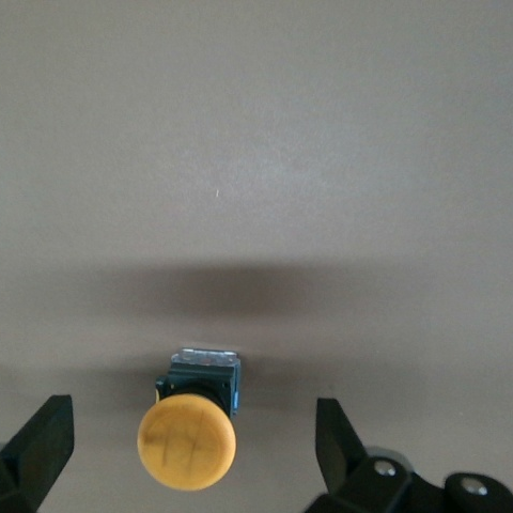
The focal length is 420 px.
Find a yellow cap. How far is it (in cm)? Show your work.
Location: (186, 435)
Edges: (138, 442), (235, 442)
Span in pixels = 235 - 138 = 97 px
Physical span ≈ 3.8 cm
Distance = focal length × physical span / span in pixels = 420 × 3.8 / 97 = 16.5 cm
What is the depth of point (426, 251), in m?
0.221
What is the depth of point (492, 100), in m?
0.213
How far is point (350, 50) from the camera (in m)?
0.216
